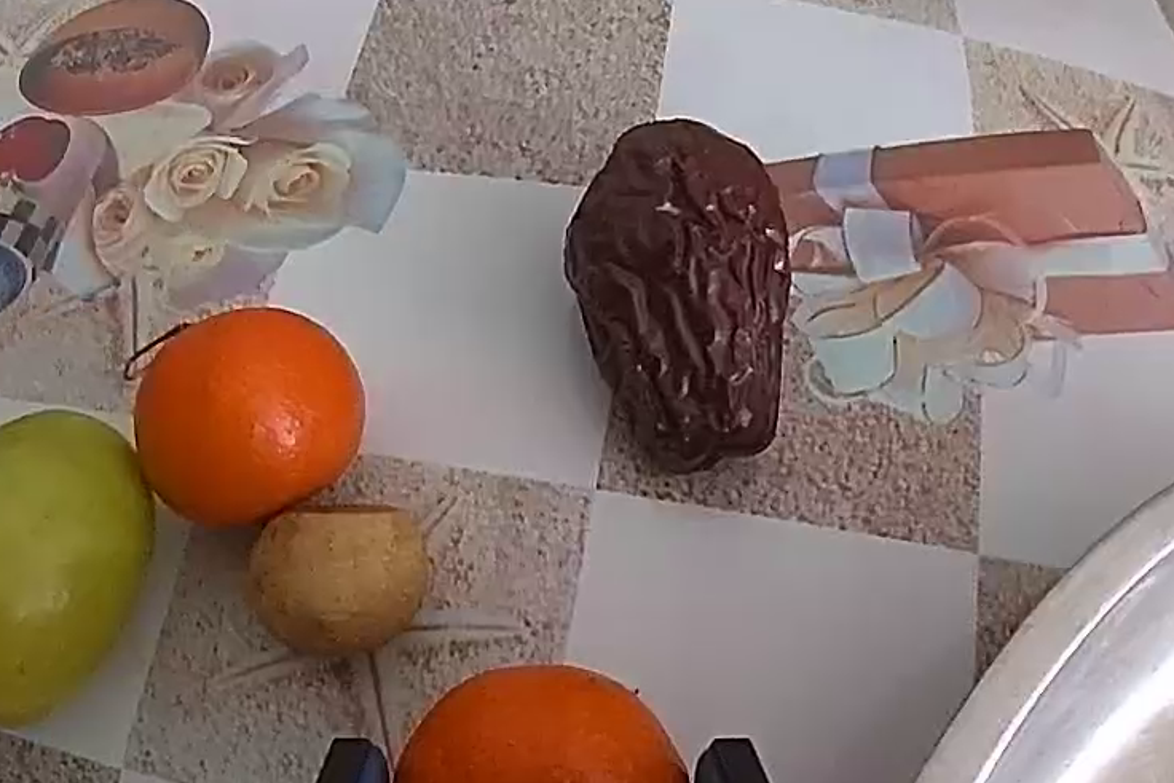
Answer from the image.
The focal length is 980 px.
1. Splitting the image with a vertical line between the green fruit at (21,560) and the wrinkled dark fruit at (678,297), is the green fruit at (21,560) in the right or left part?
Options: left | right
left
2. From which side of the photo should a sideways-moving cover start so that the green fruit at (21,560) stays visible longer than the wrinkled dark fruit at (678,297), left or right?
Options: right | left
right
